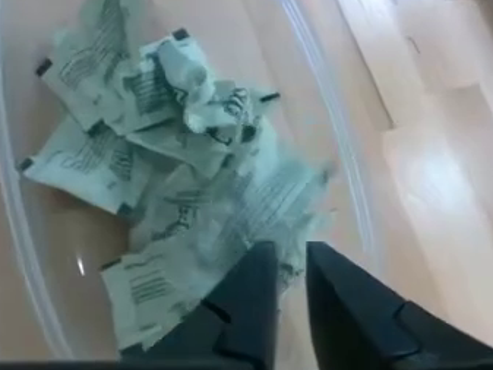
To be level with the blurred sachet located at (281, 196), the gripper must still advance 4 centimeters.
